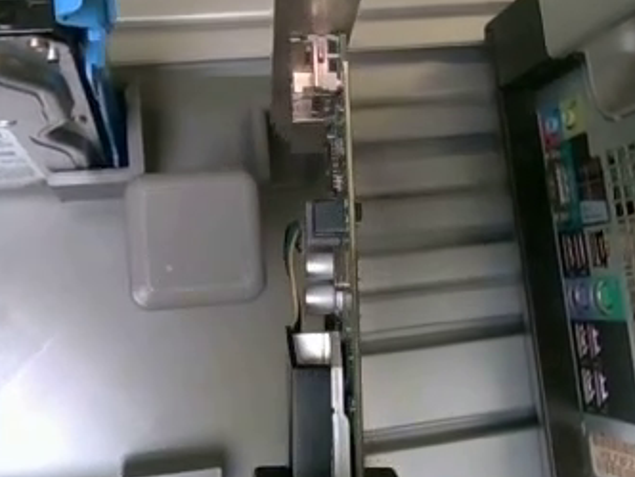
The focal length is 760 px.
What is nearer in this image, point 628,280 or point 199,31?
point 628,280

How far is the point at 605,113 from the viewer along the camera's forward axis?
27.3 cm

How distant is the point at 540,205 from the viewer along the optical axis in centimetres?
31.4

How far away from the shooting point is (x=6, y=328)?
27.8 centimetres

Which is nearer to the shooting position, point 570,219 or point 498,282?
point 570,219

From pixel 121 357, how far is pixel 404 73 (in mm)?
167

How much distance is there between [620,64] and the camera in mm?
276

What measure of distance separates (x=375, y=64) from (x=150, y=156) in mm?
106

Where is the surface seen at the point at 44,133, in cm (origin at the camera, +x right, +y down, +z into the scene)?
(-7.5, -2.9, 20.2)

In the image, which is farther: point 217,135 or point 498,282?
point 498,282

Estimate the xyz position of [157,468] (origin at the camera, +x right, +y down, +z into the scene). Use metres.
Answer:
(-0.061, 0.087, 0.285)

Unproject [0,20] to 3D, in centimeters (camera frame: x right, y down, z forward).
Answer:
(-6.3, -4.3, 14.3)

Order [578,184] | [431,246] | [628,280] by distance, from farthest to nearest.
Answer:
[431,246], [578,184], [628,280]

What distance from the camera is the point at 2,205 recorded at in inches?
11.07

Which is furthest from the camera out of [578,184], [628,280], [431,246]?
[431,246]

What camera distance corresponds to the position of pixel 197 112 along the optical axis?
0.300 m

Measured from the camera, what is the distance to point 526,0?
287mm

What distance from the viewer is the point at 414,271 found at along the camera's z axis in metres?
0.320

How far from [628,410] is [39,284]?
22.3 cm

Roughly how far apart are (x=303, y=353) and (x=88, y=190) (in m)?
0.156

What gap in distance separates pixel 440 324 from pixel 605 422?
0.235 feet

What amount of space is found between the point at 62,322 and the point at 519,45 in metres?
0.207

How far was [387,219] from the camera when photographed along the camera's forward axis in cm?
32.0
